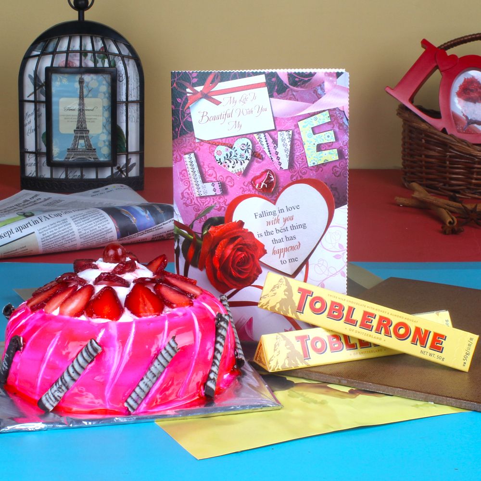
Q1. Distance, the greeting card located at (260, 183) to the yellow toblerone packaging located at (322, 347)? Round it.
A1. 14 centimetres.

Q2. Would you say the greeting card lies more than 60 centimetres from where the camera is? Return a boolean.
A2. True

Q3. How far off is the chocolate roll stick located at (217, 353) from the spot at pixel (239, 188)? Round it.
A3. 15 centimetres.

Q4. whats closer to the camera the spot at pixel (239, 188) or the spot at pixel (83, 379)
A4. The spot at pixel (83, 379).

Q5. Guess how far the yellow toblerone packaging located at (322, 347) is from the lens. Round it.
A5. 71 centimetres.

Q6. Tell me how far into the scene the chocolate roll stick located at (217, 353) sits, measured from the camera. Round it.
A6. 67 centimetres.

